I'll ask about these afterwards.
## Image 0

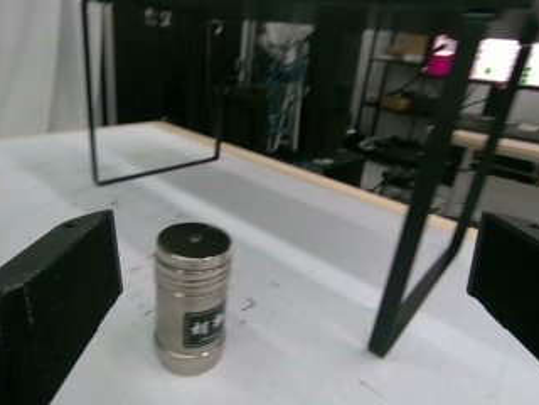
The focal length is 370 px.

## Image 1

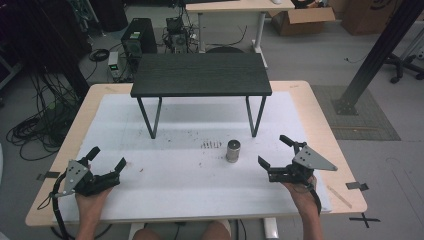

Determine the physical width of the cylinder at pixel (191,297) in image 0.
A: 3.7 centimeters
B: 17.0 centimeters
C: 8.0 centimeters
A
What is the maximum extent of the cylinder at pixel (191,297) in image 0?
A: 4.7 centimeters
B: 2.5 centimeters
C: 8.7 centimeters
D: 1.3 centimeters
C
